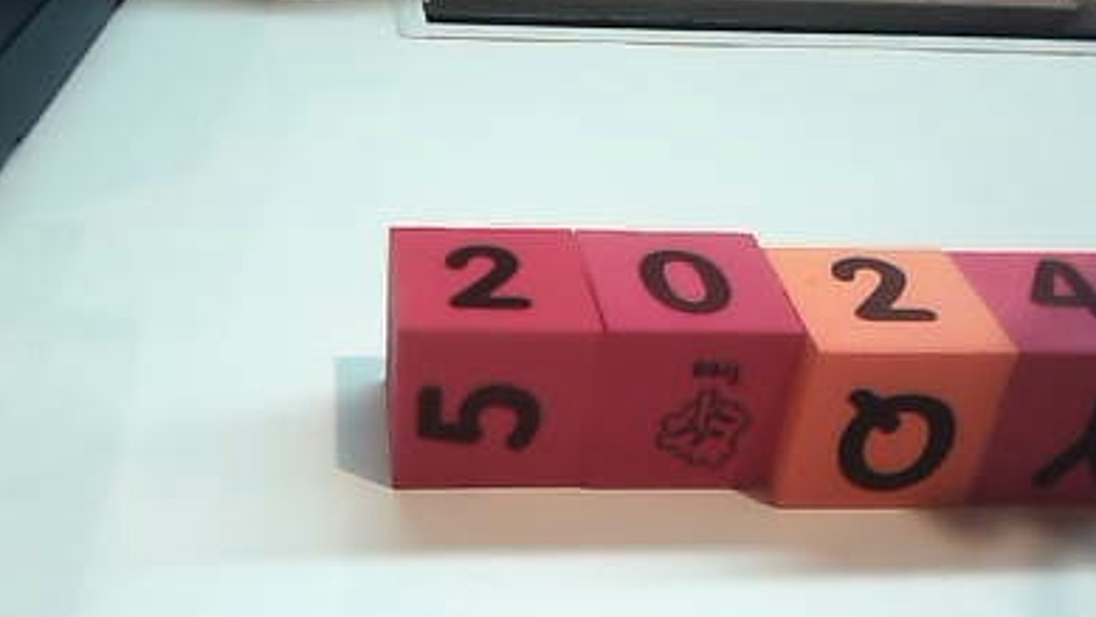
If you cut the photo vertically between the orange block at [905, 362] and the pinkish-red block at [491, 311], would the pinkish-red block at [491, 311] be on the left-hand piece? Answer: yes
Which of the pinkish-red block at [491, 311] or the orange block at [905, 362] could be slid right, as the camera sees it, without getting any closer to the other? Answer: the orange block
